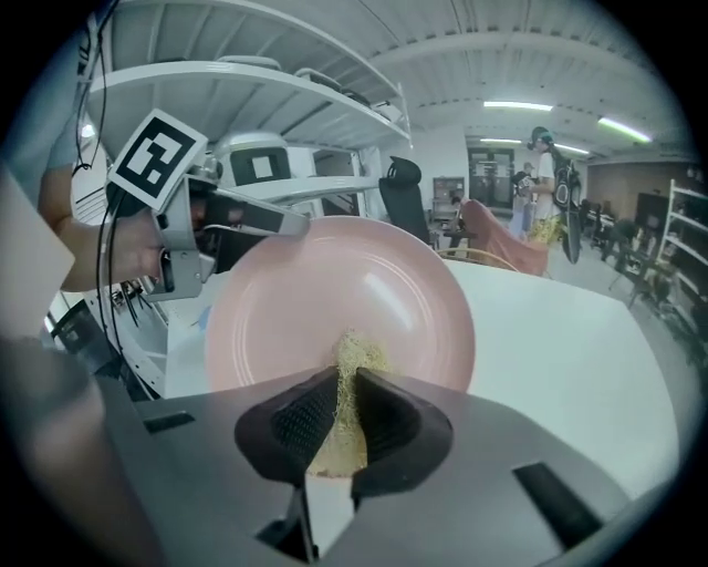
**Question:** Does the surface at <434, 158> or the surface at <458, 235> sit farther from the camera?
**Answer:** surface at <434, 158>

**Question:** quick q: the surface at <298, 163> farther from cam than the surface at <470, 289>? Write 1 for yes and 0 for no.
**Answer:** 1

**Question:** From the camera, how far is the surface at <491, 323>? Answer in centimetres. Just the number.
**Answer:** 20.0

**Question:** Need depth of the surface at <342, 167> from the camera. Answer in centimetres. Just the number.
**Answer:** 401.3

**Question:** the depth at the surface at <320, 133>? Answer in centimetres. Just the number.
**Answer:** 89.0

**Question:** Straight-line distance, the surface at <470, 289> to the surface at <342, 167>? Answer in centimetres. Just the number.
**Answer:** 497.7

